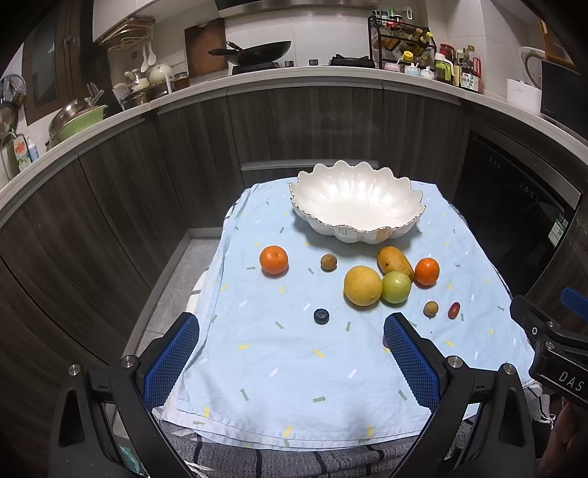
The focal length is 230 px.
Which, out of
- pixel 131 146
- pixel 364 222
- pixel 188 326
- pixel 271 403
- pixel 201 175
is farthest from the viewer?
pixel 201 175

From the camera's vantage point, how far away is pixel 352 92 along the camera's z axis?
2.138 ft

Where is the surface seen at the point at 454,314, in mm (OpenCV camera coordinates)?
(247, 97, 267)

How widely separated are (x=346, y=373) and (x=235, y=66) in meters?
1.199

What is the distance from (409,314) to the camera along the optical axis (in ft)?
0.957

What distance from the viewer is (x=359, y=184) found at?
1.743 feet

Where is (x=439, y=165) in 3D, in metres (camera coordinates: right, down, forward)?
(0.647, -0.372, 0.784)

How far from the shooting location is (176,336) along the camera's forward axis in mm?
82

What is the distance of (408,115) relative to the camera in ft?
2.202

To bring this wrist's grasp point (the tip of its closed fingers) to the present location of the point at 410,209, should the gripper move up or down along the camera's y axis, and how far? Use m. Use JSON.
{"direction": "up", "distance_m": 0.123}

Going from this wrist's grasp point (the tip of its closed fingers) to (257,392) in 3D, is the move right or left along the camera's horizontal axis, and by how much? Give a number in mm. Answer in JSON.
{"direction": "left", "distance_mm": 40}

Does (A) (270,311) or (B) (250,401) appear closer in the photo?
(B) (250,401)

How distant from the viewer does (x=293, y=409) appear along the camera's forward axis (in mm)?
214

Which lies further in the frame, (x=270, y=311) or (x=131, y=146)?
(x=131, y=146)

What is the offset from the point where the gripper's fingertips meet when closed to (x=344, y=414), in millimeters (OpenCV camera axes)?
(61, 153, 72)

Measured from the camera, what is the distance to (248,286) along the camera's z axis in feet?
1.164

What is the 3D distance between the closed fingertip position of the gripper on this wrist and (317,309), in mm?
186

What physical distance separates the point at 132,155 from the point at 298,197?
0.726 meters

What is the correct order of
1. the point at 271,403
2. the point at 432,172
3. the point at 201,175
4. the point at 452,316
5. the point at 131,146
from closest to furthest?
1. the point at 271,403
2. the point at 452,316
3. the point at 131,146
4. the point at 432,172
5. the point at 201,175

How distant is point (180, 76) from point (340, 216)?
50.94 inches

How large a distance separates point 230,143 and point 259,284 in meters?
0.713

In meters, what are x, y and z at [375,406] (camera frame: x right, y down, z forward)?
(0.098, 0.181, 0.204)

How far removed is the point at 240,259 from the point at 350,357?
25.1 centimetres

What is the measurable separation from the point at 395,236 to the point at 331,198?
0.657 ft

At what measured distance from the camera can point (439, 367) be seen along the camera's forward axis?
6.0 cm

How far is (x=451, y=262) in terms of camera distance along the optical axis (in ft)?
1.148

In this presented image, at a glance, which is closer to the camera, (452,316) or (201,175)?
(452,316)
